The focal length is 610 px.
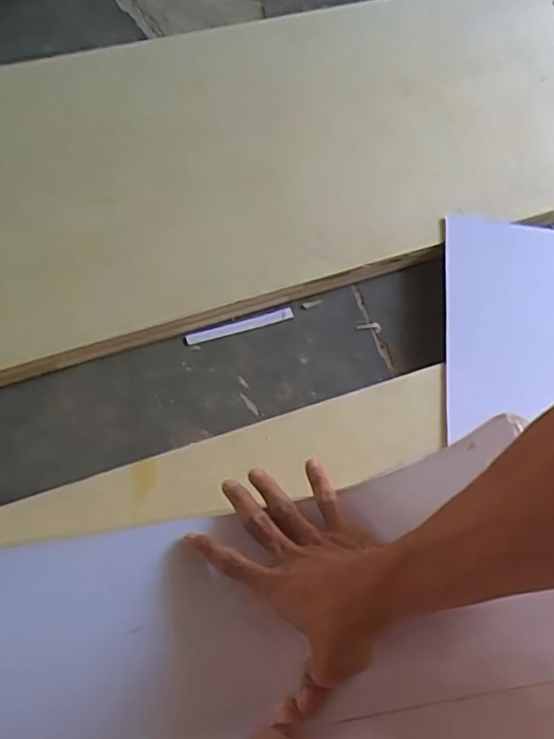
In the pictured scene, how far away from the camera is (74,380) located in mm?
819

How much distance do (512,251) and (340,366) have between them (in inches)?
14.04

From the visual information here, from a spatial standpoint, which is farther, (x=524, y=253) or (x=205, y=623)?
(x=524, y=253)

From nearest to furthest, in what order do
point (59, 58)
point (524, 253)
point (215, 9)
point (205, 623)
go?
point (205, 623) → point (524, 253) → point (59, 58) → point (215, 9)

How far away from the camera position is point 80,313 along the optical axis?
3.385 ft

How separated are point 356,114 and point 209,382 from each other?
0.617 m

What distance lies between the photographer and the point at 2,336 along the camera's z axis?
101.3cm

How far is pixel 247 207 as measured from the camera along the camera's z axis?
1.060 metres

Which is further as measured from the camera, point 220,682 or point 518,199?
point 518,199

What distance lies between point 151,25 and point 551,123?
2.531 ft

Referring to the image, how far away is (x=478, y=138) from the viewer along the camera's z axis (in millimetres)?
1123

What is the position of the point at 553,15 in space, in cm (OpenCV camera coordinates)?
(58.4, -74.7, 130.2)

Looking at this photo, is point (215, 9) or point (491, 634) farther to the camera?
point (215, 9)

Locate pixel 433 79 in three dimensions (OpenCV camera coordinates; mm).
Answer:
(296, -546, 1163)

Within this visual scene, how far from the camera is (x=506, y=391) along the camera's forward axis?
3.411 ft

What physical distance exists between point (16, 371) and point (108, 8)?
78.7cm

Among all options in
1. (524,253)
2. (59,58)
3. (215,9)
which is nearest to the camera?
(524,253)

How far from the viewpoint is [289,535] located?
0.461 meters

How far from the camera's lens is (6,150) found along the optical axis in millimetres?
911

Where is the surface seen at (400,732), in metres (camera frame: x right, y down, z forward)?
(0.081, 0.237, 0.395)

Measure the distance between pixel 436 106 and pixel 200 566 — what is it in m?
1.009

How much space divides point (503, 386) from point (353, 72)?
64.2 cm

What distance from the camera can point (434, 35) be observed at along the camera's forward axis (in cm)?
119.9
